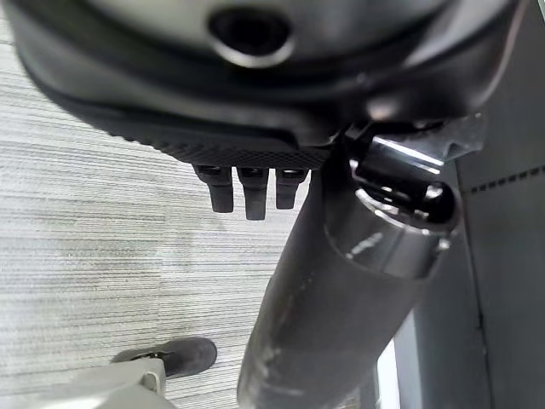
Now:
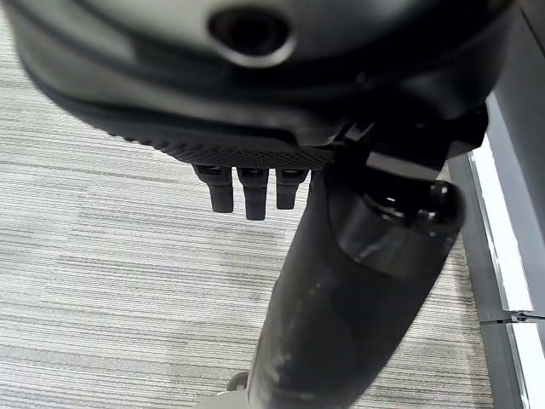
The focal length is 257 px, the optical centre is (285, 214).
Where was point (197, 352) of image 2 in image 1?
[90, 234]
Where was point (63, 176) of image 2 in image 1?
out of view
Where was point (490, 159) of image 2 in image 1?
hidden
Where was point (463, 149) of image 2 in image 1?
on the gripper
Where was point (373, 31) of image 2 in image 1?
on the gripper
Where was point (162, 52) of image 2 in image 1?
on the gripper
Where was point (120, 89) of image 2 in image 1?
on the gripper
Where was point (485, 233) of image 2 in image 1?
hidden
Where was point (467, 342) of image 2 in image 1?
hidden
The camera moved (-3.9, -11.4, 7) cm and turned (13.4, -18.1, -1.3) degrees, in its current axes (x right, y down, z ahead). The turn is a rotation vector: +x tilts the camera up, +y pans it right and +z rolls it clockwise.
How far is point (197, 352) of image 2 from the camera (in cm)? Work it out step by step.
Match in image 1: (90, 234)
Lens distortion: small
Corrected for the turn = (90, 234) rotated by (-13.4, 18.1, 1.3) degrees = (190, 286)
Parallax in y = 286 - 352 = -66 px
Pixels from centre = 286 - 214 = 72 px
Depth = (focal length * move down - pixels from centre * move ahead) / parallax = (257 * (-11.4) - 72 * 7) / (-66) = (-2929.8 - 504) / (-66) = -3433.8 / (-66) = 52.0 cm
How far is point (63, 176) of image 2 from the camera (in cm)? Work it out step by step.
Match in image 1: out of view, so can't triangulate
Depth: about 62.9 cm
